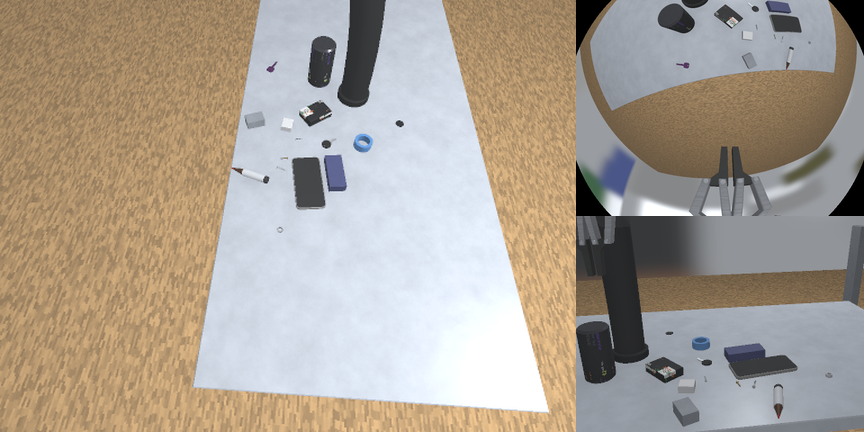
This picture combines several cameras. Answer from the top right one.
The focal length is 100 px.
In the depth comparison of the can at x=676, y=19 and the marker at x=789, y=56, the closer one is the can.
The distance between the lens and the phone at x=783, y=25 is 193mm.
The distance between the lens and the box at x=728, y=16 is 191mm.
From the lens, the key at x=684, y=65 is about 296mm away.
The direct distance between the phone at x=783, y=25 and the key at x=684, y=65 works out to 396mm.
The scene depth at the block at x=749, y=61 is 273mm.
The surface at x=760, y=146 appears at a camera distance of 1911mm.
